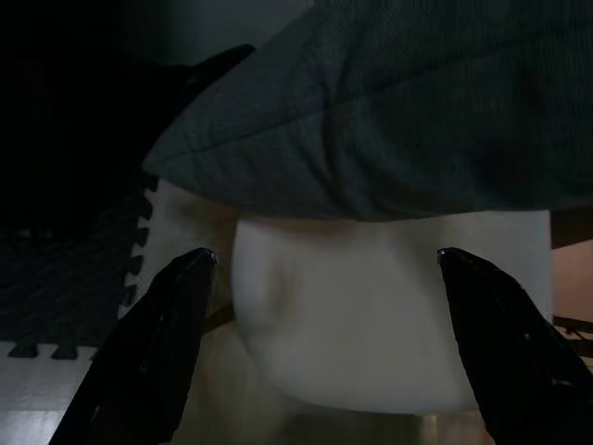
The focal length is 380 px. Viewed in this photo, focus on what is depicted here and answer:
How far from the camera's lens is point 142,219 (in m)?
0.677

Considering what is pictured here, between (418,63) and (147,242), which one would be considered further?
(147,242)

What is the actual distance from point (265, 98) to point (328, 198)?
2.37 inches

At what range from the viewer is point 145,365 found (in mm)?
70

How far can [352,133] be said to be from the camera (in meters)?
0.148

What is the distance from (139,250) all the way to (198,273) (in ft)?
1.978

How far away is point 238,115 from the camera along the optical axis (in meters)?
0.200

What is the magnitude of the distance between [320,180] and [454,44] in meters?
0.093

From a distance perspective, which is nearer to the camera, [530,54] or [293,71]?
[530,54]

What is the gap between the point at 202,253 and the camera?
0.108 m

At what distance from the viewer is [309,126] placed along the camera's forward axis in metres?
0.165

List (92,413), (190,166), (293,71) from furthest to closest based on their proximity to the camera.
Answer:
(190,166), (293,71), (92,413)

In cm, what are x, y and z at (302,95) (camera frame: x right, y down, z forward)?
(0.1, -5.4, 16.1)

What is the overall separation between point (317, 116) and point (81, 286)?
57.4 centimetres

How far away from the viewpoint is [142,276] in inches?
25.12

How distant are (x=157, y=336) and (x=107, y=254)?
62.1 centimetres

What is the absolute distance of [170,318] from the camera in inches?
3.20

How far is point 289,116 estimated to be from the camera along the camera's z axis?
0.558ft

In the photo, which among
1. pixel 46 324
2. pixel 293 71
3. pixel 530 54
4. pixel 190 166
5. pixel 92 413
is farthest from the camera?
pixel 46 324

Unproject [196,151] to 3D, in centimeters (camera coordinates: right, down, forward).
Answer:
(-6.4, -4.3, 23.7)

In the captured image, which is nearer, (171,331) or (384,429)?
(171,331)

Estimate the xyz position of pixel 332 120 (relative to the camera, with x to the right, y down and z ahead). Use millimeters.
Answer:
(13, -41, 154)
